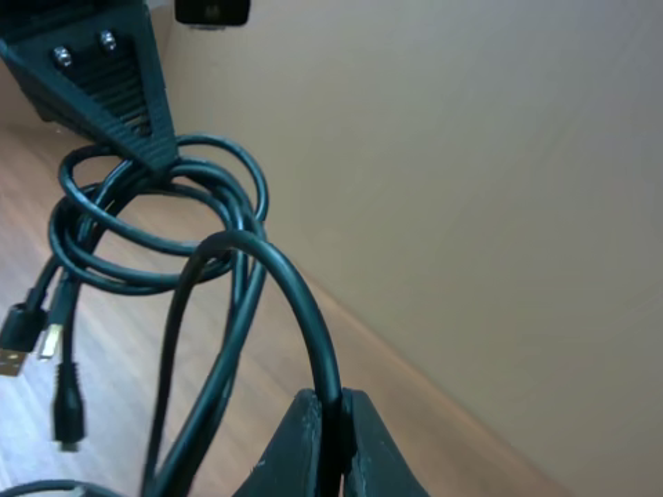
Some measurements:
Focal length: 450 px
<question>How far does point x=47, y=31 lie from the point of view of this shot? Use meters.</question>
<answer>around 0.191 m</answer>
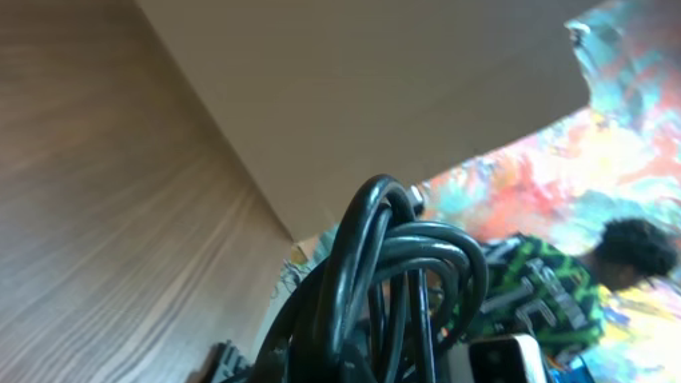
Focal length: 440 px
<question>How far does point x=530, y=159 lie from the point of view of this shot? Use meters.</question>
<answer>around 2.270 m</answer>
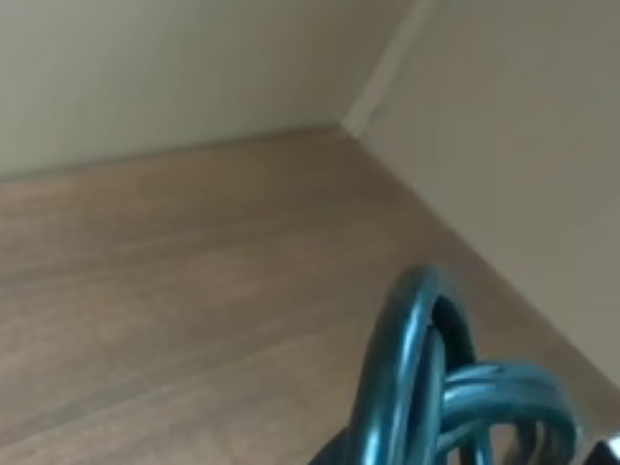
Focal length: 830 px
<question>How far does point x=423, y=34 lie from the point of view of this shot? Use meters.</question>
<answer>around 0.974 m</answer>
